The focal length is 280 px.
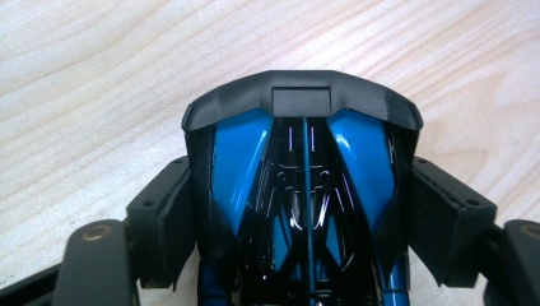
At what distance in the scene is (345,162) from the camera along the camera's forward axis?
0.072 meters

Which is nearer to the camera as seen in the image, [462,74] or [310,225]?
[310,225]

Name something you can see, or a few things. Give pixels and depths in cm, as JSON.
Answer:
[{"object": "glossy blue-and-black toy car", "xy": [303, 191], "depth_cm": 7.4}]

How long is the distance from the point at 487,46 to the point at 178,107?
0.141 m

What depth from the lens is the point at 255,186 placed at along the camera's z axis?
73 mm

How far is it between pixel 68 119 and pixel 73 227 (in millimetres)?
42

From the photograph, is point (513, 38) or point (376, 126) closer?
point (376, 126)

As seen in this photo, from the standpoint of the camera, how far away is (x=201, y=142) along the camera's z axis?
0.239 ft

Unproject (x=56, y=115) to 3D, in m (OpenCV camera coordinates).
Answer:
(-0.083, -0.015, 0.107)

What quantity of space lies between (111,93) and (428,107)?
5.22 inches

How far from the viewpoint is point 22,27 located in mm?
111

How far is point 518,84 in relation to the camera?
4.90 inches

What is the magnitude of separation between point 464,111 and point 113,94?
0.148m

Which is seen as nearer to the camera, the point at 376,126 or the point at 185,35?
the point at 376,126

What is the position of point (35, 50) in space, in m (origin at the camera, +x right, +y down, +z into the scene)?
(-0.095, -0.041, 0.110)

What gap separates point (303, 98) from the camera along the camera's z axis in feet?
0.234

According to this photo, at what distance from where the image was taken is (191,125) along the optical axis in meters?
0.072

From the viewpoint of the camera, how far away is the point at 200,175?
75 mm
